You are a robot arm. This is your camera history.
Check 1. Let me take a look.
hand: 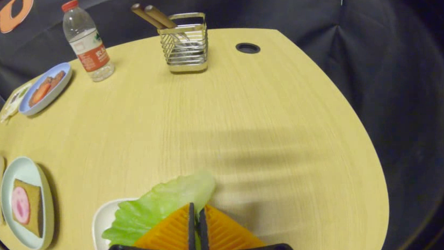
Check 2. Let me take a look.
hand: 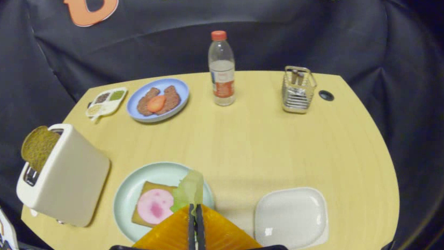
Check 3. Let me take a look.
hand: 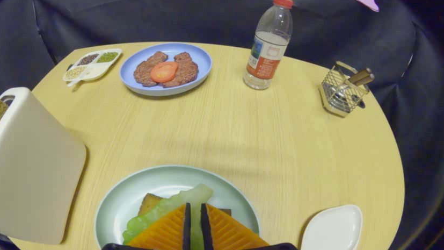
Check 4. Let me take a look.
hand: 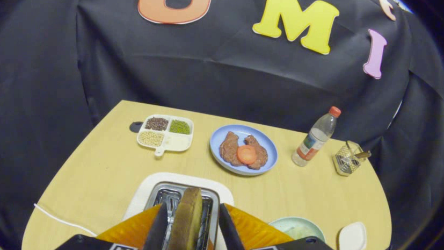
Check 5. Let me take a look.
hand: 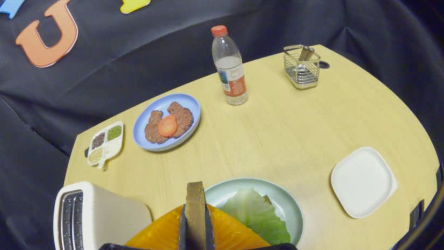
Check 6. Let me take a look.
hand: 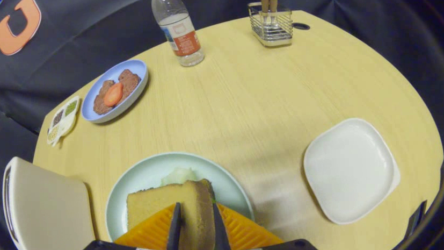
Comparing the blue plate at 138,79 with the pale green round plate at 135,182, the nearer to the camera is the pale green round plate.
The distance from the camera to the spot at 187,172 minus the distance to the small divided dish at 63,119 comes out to -15.3 cm.
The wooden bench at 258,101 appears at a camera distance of 27.4 cm.
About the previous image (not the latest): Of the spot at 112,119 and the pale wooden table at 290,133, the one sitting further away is the spot at 112,119.
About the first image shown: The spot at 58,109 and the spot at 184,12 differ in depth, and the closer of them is the spot at 58,109.
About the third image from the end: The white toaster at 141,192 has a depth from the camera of 16.9 cm.
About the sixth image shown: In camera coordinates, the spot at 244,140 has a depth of 23.7 cm.
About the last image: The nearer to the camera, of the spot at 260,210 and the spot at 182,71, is the spot at 260,210.
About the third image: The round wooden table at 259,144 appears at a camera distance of 27.8 cm.
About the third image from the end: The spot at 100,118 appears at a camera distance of 71.4 cm.
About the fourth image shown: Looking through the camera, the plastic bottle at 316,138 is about 44.7 cm away.
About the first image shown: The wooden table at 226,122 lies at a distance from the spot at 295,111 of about 11.5 cm.
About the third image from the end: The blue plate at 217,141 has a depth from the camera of 50.9 cm.
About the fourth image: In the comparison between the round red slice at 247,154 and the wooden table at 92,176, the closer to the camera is the wooden table.
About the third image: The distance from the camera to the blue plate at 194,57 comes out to 39.8 cm.
